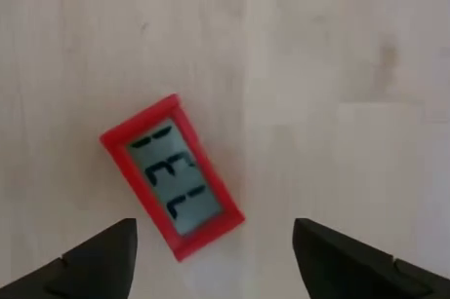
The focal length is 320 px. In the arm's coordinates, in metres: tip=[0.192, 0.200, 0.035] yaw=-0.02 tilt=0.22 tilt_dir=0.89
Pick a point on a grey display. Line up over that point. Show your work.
Grey display: pixel (173, 177)
Going straight down, the gripper lands at: (198, 207)
Gap right in the picture ≈ -0.011 m
Gap up in the picture ≈ 0.014 m
Picture right, in the arm's axes = (cos(yaw), sin(yaw)) = (cos(-0.02), sin(-0.02)) = (1.000, -0.020)
Picture up, in the arm's axes = (-sin(yaw), cos(yaw)) = (0.020, 1.000)
Move = gap right · picture right + gap up · picture up = -0.011 · (1.000, -0.020) + 0.014 · (0.020, 1.000) = (-0.011, 0.014) m
New position = tip + move = (0.192, 0.200) + (-0.011, 0.014) = (0.181, 0.214) m
Length of the move = √((-0.011)² + 0.014²) = 0.018 m
Lined up before moving (within 0.02 m)? 0.018 < 0.02, so yes
